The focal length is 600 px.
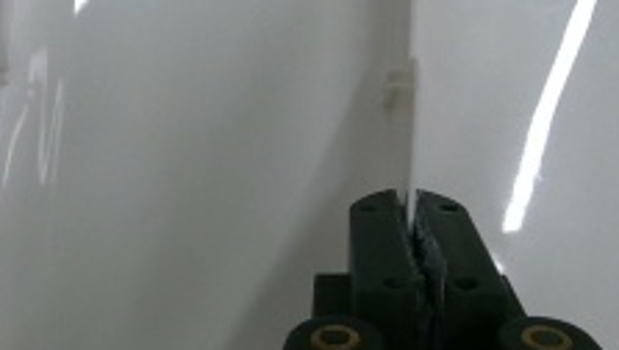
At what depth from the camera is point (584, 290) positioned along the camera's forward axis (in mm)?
187

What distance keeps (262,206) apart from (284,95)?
0.036m

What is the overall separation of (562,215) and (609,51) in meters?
0.058

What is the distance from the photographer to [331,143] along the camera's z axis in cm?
19.3

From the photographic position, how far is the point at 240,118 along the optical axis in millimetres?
194

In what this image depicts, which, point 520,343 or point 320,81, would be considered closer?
point 520,343

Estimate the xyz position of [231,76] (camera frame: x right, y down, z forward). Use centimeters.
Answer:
(-2.4, -3.1, 19.6)

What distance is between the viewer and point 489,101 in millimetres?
196

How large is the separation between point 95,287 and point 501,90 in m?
0.143

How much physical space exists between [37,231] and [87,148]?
0.029 meters

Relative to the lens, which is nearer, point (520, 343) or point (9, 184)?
point (520, 343)

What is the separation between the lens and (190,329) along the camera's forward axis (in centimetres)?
18.5

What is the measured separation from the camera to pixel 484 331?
78 millimetres

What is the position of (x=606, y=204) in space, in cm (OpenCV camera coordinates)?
(9.8, 1.0, 19.1)

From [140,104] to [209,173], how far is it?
31 mm

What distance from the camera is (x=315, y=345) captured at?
0.071 metres

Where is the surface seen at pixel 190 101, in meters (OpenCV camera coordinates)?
(-0.037, -0.023, 0.194)

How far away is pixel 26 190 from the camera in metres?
0.190

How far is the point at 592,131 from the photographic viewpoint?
19.4 centimetres

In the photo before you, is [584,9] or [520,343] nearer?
[520,343]

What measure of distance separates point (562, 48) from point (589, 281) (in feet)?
0.255
